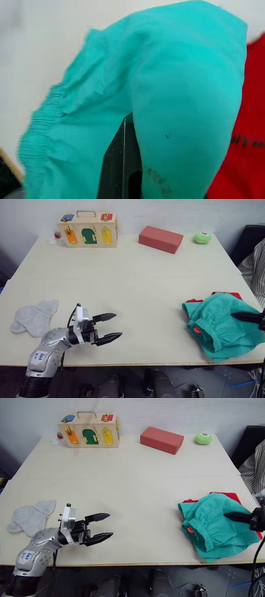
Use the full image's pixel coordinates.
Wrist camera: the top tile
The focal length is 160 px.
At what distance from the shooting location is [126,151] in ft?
0.209

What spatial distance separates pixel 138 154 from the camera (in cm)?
6.3

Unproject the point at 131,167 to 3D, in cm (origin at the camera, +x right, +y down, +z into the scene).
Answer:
(-0.1, 2.5, 5.9)

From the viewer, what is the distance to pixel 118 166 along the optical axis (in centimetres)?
6.1

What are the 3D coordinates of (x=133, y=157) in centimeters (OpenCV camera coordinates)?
(0.0, 2.3, 6.2)

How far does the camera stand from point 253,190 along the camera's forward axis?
12.9cm

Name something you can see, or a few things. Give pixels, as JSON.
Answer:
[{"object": "shorts", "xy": [174, 83]}]

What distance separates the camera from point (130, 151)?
64 mm

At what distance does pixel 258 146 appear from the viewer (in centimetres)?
13.6

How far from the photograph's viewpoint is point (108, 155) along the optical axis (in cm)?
7.0

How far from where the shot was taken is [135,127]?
0.072 metres
